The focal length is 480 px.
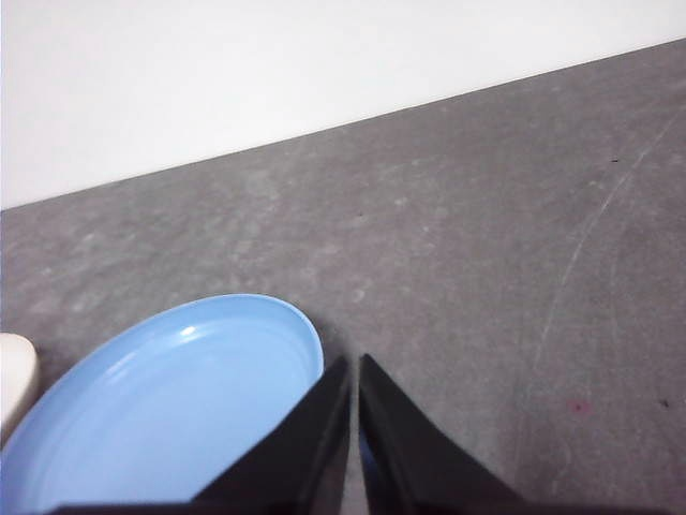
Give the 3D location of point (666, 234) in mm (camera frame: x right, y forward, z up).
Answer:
(209, 322, 14)

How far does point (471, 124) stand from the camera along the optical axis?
22.82 inches

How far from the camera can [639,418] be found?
8.78 inches

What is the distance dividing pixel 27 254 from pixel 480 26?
66.2cm

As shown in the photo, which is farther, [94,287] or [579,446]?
[94,287]

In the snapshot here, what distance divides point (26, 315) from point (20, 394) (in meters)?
0.188

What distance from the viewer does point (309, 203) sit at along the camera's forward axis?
0.527 meters

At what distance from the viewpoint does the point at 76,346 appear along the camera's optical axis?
41.6 centimetres

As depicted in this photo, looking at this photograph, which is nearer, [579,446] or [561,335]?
[579,446]

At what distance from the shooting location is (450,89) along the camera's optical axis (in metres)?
0.678

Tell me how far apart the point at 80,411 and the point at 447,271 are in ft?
0.887

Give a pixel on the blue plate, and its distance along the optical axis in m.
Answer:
[161, 407], 0.313 m

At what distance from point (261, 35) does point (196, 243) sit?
319 mm

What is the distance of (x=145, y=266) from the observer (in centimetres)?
50.9

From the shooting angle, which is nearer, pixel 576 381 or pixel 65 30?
pixel 576 381

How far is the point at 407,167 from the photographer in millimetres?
530

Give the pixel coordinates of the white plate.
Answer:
(16, 381)

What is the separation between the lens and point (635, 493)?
0.198m

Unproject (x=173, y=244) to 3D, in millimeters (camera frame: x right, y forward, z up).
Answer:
(-198, 537, 13)
